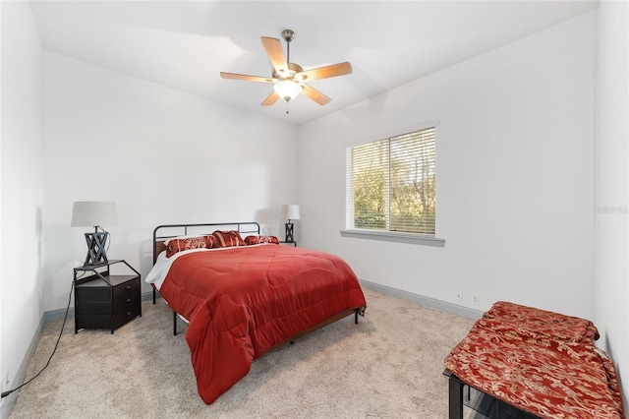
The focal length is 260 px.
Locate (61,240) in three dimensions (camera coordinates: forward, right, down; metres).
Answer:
(2.93, -2.86, 0.35)

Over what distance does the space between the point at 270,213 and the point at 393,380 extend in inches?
140

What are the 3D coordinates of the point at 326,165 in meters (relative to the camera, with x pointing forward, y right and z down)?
(4.73, 0.22, -0.80)

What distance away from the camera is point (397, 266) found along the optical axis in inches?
144

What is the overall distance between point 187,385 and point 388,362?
1.53m

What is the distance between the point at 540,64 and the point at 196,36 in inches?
133

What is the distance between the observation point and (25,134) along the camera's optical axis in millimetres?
2111

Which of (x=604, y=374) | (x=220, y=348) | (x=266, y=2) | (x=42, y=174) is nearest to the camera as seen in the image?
(x=604, y=374)

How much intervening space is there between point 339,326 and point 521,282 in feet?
6.20

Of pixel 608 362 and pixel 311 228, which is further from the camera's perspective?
pixel 311 228

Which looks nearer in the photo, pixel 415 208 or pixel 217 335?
pixel 217 335

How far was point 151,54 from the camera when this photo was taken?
2.91m

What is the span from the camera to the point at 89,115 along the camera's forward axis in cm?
312

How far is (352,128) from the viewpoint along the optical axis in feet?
14.0

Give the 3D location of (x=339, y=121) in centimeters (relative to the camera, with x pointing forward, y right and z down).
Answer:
(448, 43, -152)

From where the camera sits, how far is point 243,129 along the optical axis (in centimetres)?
451

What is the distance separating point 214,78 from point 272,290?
2907 mm

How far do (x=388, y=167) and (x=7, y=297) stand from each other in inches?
156

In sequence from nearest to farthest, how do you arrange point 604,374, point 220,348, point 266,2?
point 604,374 → point 220,348 → point 266,2

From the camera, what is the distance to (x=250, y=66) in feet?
10.2

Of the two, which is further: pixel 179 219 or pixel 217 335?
pixel 179 219

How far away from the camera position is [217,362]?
172cm

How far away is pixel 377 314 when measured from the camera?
3.06 m
